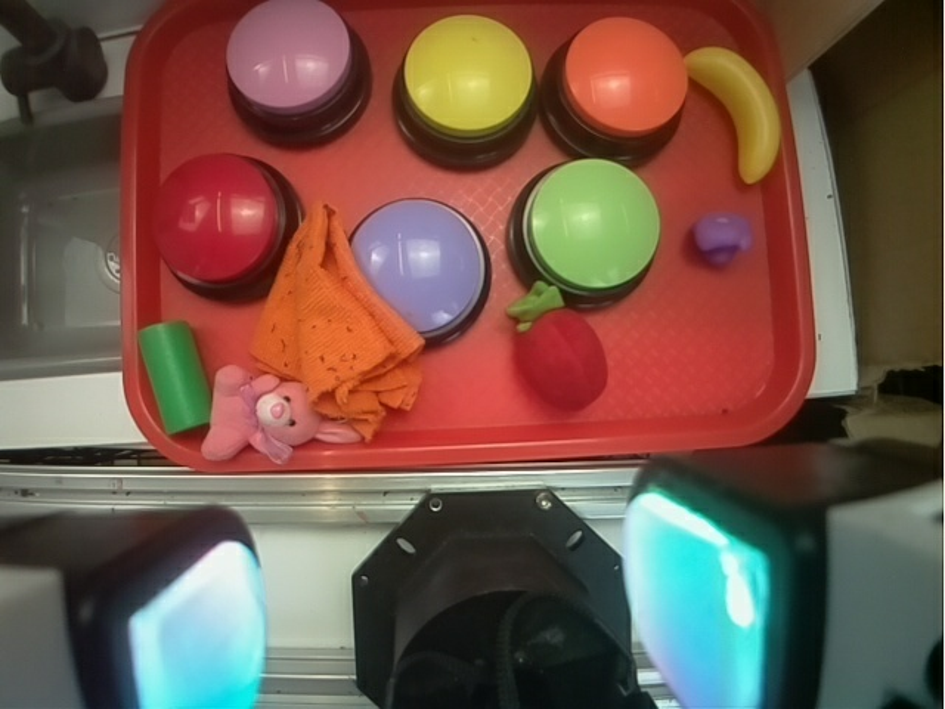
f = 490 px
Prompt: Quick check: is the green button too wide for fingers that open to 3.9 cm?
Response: Yep

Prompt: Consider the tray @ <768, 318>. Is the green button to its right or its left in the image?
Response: left

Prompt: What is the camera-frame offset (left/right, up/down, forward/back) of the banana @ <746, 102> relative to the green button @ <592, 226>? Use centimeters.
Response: right by 10.0 / up by 8.2 / forward by 1.6

